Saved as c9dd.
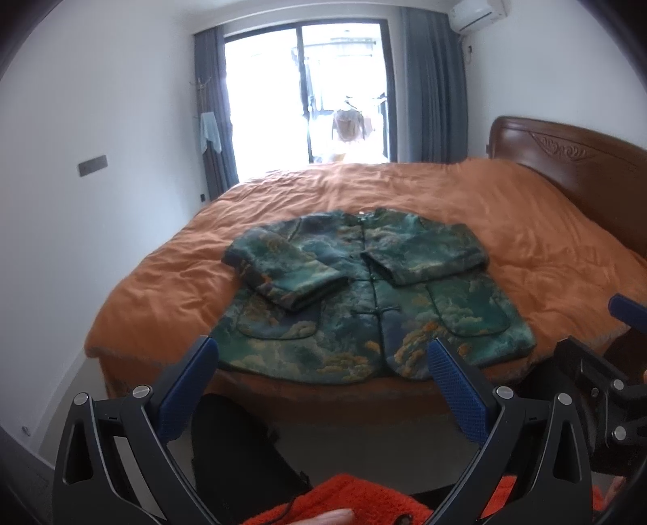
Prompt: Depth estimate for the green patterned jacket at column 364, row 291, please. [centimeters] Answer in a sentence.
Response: The green patterned jacket at column 364, row 291 has a depth from the camera of 44.9 cm.

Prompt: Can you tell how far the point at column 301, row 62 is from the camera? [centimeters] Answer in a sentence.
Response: The distance between the lens and the point at column 301, row 62 is 210.2 cm.

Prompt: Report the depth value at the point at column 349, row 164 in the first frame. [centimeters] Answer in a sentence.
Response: The camera is separated from the point at column 349, row 164 in the first frame by 164.7 cm.

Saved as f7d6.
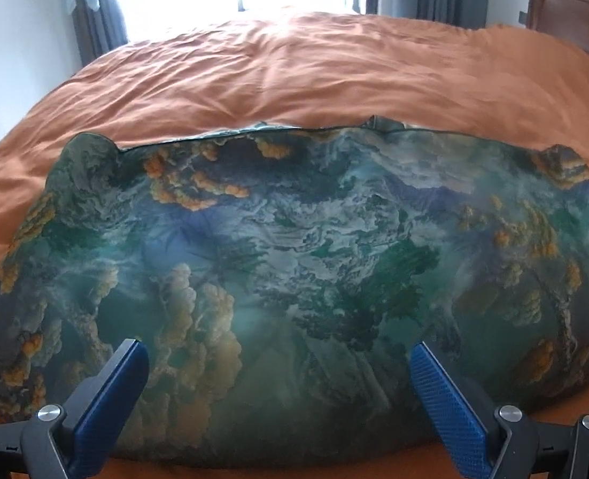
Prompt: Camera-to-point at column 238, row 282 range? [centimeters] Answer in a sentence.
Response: The scene depth at the point at column 238, row 282 is 17.0 cm.

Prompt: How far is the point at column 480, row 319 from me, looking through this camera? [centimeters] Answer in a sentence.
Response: The estimated depth of the point at column 480, row 319 from the camera is 14.2 cm.

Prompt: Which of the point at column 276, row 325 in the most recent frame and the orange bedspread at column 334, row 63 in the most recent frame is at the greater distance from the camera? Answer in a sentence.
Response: As for the point at column 276, row 325 in the most recent frame and the orange bedspread at column 334, row 63 in the most recent frame, the farther away is the orange bedspread at column 334, row 63 in the most recent frame.

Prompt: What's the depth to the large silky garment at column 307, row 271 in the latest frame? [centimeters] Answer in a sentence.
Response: The large silky garment at column 307, row 271 in the latest frame is at a depth of 17.2 cm.

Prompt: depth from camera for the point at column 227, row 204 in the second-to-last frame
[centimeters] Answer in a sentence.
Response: Measured from the camera, the point at column 227, row 204 in the second-to-last frame is 107.0 cm away.

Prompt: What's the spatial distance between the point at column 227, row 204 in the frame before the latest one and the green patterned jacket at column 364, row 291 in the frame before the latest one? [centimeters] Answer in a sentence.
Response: From the point at column 227, row 204 in the frame before the latest one to the green patterned jacket at column 364, row 291 in the frame before the latest one it is 87.2 cm.

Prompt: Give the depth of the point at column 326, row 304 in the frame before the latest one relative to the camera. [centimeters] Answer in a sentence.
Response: The scene depth at the point at column 326, row 304 in the frame before the latest one is 42.8 cm.

